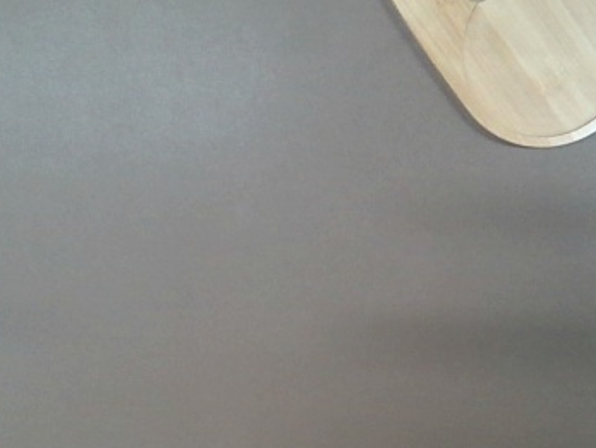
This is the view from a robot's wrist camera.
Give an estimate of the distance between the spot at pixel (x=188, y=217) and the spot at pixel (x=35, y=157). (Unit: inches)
Approx. 5.0 inches
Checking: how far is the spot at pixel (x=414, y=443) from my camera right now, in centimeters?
Approx. 53.4 centimeters
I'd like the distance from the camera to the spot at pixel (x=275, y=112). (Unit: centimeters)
Approx. 51.0 centimeters
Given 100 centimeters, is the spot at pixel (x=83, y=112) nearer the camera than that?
Yes
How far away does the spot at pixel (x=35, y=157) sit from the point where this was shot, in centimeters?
Approx. 52.6 centimeters
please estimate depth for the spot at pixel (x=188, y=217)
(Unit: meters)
Approx. 0.523 meters
